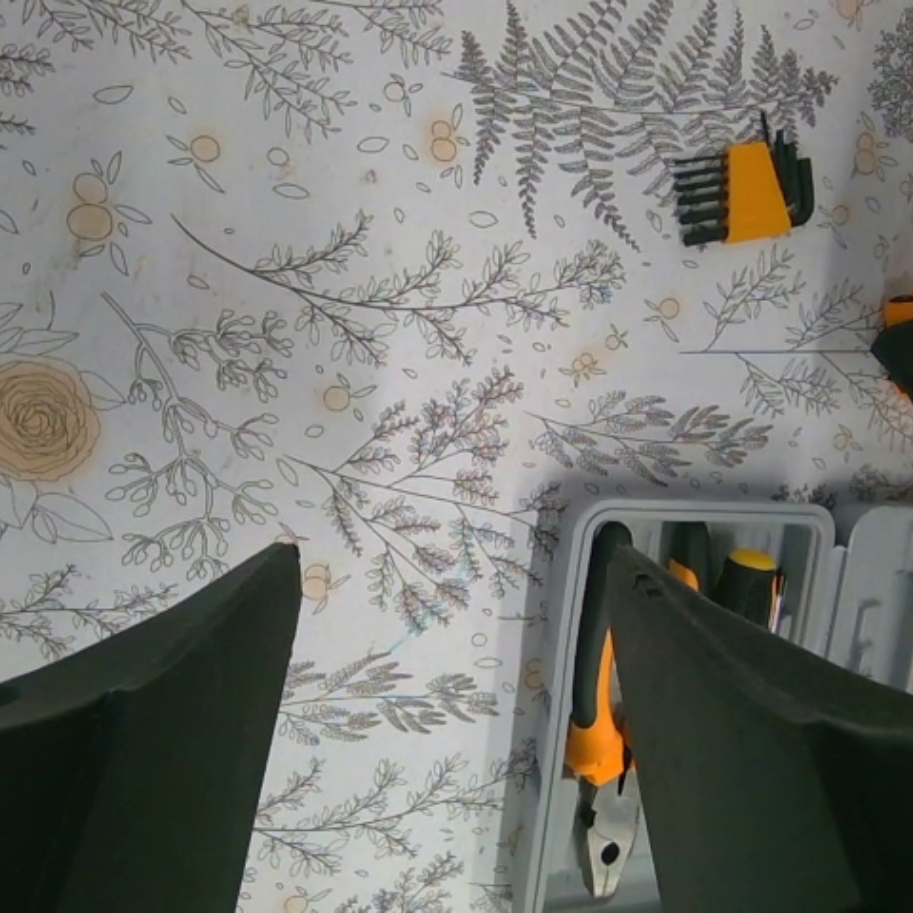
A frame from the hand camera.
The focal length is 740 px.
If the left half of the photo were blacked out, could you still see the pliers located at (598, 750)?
yes
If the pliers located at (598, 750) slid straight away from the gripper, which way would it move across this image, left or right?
right
